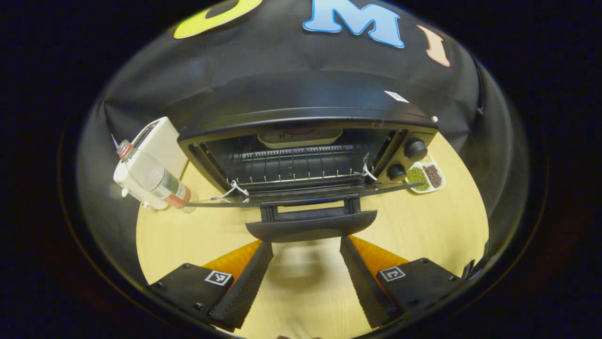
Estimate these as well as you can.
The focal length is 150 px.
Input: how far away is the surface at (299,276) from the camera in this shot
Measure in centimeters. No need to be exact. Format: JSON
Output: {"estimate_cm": 18}
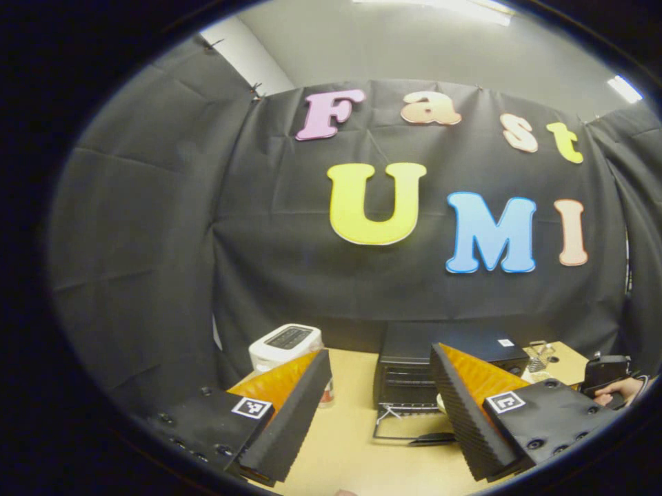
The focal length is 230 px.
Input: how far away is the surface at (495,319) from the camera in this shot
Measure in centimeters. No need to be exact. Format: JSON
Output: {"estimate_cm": 60}
